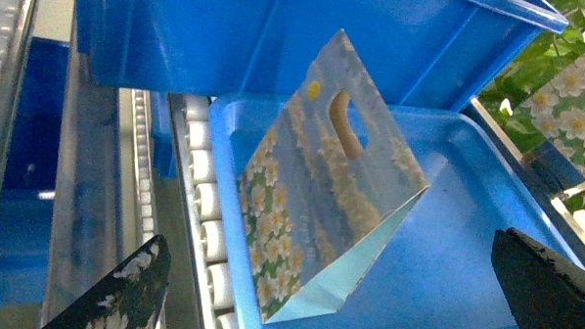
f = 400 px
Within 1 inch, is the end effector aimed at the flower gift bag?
No.
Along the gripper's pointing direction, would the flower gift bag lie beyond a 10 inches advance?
No.
